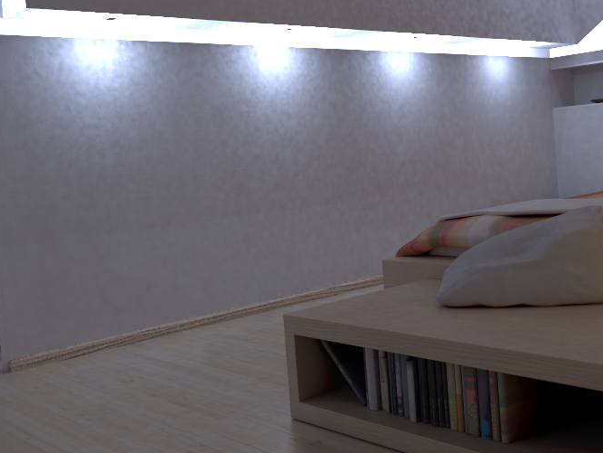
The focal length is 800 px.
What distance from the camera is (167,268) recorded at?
11.9 ft

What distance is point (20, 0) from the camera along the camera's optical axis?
2.98 m

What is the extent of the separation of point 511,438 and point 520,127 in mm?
3833

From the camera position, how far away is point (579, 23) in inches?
213

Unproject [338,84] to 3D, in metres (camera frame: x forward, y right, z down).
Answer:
(4.29, 0.20, -0.77)

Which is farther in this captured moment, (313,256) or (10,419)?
(313,256)

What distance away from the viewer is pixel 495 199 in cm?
522

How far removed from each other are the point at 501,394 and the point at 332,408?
539 millimetres

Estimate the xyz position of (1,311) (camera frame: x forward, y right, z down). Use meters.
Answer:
(3.15, -1.16, 0.33)

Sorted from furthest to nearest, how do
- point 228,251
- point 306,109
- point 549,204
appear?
point 306,109 → point 228,251 → point 549,204

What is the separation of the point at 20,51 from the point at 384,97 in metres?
2.09

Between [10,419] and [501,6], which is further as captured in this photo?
[501,6]

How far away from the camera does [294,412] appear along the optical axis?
91.9 inches

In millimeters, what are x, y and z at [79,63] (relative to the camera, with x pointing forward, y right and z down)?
(3326, -925, -677)

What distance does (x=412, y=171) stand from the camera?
4686 mm

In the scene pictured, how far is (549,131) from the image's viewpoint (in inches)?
221

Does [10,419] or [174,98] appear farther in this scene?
[174,98]

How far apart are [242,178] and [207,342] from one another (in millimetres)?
868

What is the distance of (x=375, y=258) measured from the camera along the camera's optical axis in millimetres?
4493

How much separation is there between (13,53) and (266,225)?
144cm

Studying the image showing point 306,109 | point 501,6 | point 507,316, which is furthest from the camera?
point 501,6

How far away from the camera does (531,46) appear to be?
17.7 feet

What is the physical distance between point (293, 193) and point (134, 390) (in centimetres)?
159
